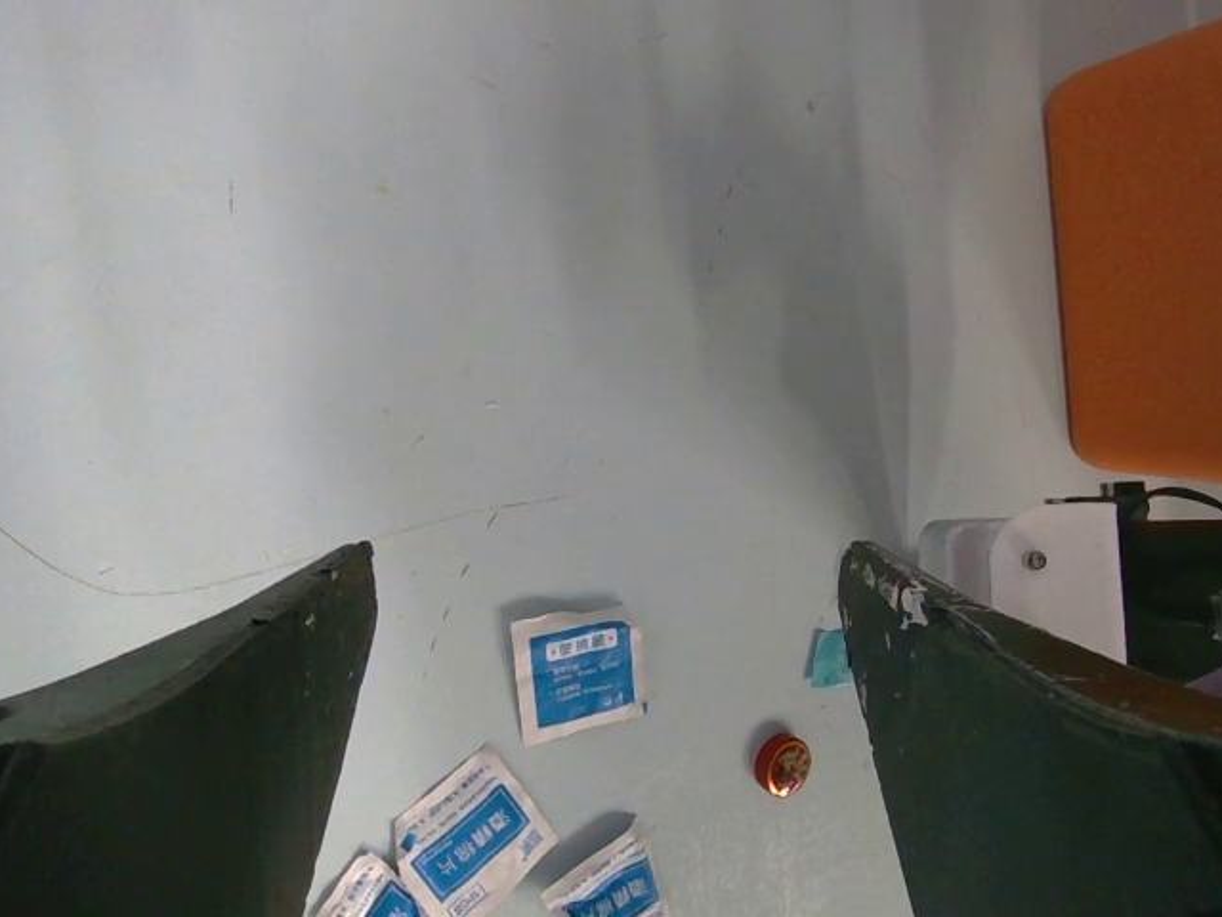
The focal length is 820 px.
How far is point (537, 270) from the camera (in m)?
0.285
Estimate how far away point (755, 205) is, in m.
0.328
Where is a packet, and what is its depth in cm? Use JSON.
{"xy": [610, 879], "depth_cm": 31.2}
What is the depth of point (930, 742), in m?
0.107
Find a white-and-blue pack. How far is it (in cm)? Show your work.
Position in the image: (575, 648)
Opposite edges: (516, 682), (643, 669)
Size in the image = √((643 − 516)² + (682 − 669)²) = 128 px
Physical size ≈ 4.8 cm
Depth = focal length × physical size ÷ size in the image = 820 × 4.8 ÷ 128 = 30.8 cm
